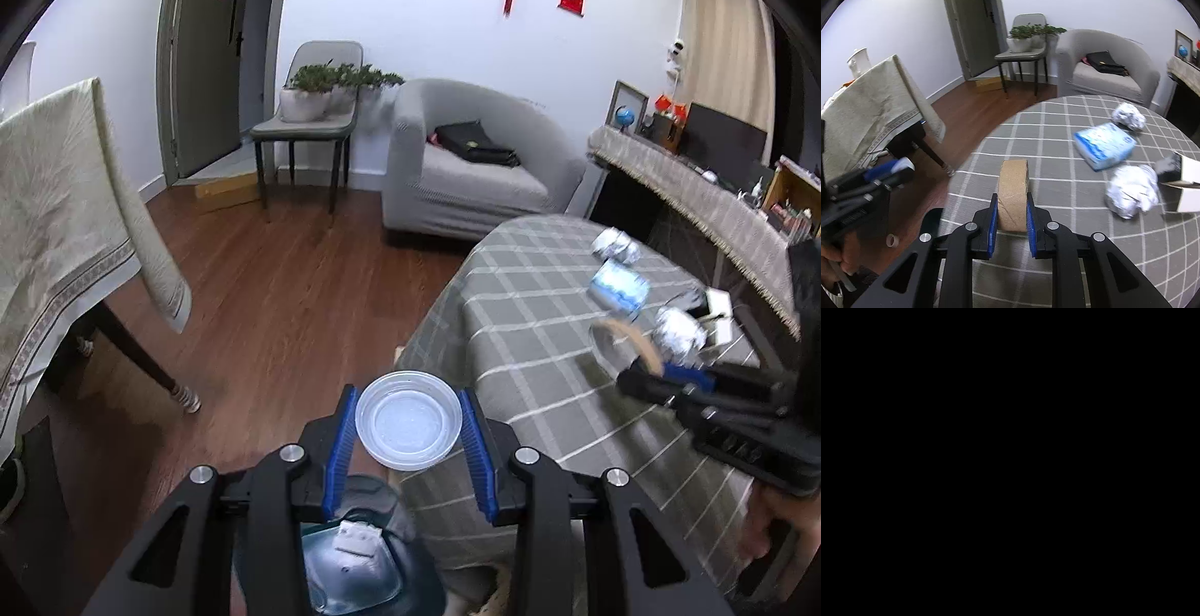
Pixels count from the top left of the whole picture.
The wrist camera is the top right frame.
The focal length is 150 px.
Please determine how far apart the checked tablecloth at 1098,219 and the empty brown cardboard tape core at 1014,188 are.
Answer: 0.093 metres
distance camera the checked tablecloth at 1098,219
Answer: 0.121 metres
Do you think the blue tissue pack at 1105,145 or the empty brown cardboard tape core at 1014,188 is closer to the camera?
Answer: the empty brown cardboard tape core
The surface at 1090,113 or the surface at 906,143, farther from camera?
Answer: the surface at 906,143
Please tell me the depth of the surface at 1038,250 as seen from the camera.
Answer: 0.061 metres
How far does the camera sit from the surface at 1088,179?
Answer: 0.154 metres
Now determine: the surface at 997,152 or the surface at 920,173, which is farther from the camera?
Answer: the surface at 920,173
Work out how far the surface at 978,92 is from the camera's viewpoint.
Answer: 1.663 metres
